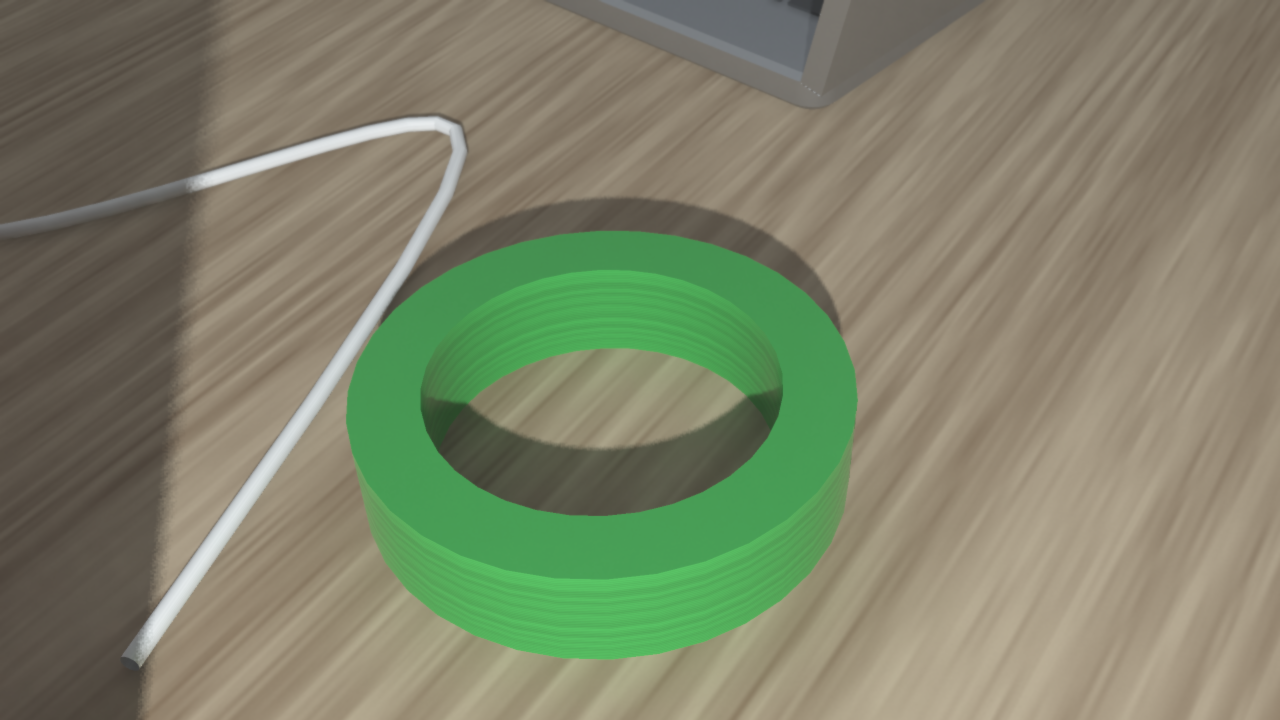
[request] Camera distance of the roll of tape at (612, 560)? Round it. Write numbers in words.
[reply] Twenty-five centimetres
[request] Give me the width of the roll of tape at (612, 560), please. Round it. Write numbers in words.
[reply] Ten centimetres
